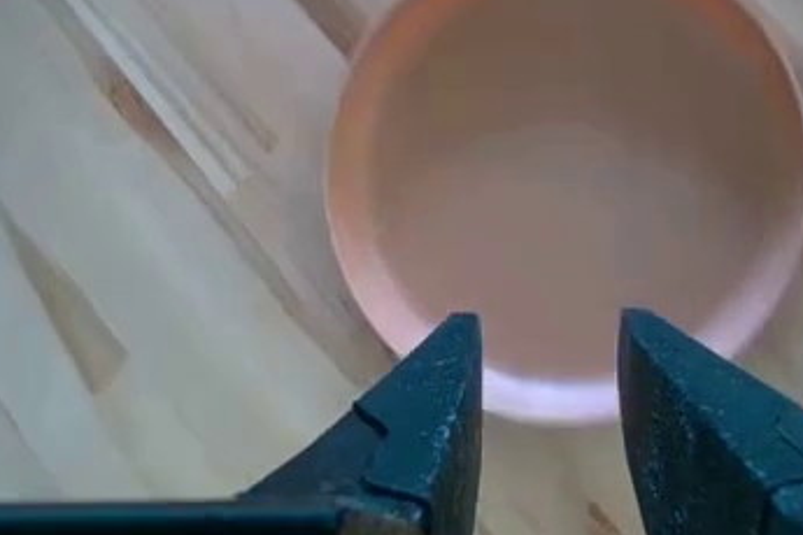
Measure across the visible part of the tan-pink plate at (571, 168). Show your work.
True size ≈ 18.9 cm
Opposite edges: (349, 287), (781, 58)
Size in pixels = sqrt((781 - 349)^2 + (287 - 58)^2) = 489 px
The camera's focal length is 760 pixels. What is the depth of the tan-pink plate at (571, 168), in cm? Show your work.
Depth = focal length * true size / size in pixels = 760 * 18.9 / 489 = 29.4 cm
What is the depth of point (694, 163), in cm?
28.7
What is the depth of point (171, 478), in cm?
36.5
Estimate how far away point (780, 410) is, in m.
0.073
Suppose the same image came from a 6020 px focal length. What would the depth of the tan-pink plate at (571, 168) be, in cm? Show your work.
Depth = focal length * true size / size in pixels = 6020 * 18.9 / 489 = 232.7 cm
